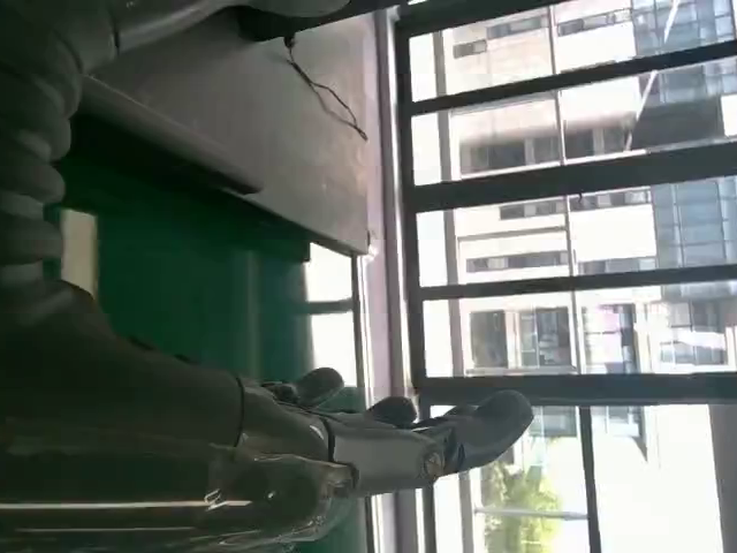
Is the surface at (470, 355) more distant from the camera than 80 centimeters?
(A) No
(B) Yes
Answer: (B)
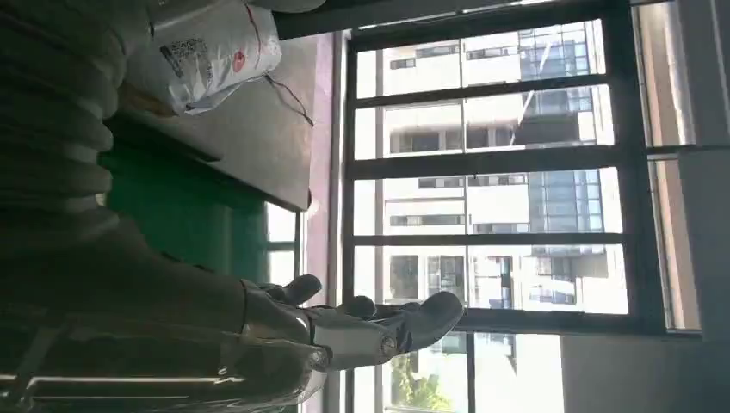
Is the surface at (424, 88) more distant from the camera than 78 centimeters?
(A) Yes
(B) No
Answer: (A)
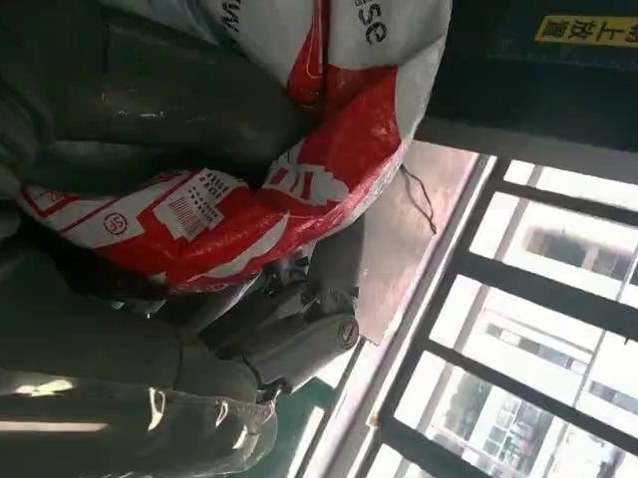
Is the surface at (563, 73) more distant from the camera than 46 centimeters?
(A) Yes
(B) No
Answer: (B)
